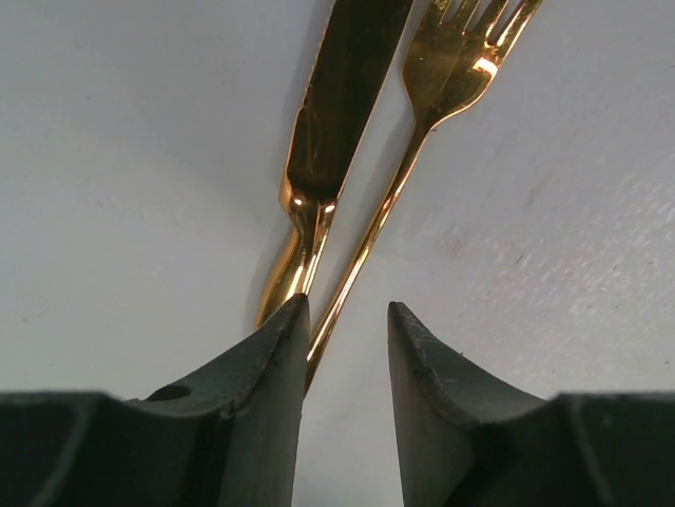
The spot at column 388, row 242 vs the spot at column 256, row 127: how much deeper into the scene is the first, in cm?
Answer: 2.5 centimetres
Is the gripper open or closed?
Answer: The gripper is open, with a gap between its two fingers.
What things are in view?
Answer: A gold-coloured fork, gold-coloured knife-like cutlery, a pale surface and two dark gripper fingers are in view.
Where along the depth axis is the shiny gold-coloured knife seen at column 333, row 116, counting from the camera, in cm?
Answer: 12.7 centimetres
The spot at column 632, row 147: more than 10 centimetres from the lens or not?
Answer: yes
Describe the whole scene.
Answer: Shiny gold-coloured cutlery, including a fork and what looks like a knife lying over another piece, rests on a pale, slightly marked surface. The two dark fingers of a gripper reach in from the bottom of the view.
Depth-wise, the spot at column 109, row 117 or the spot at column 613, row 24: which comes first?
Answer: the spot at column 613, row 24
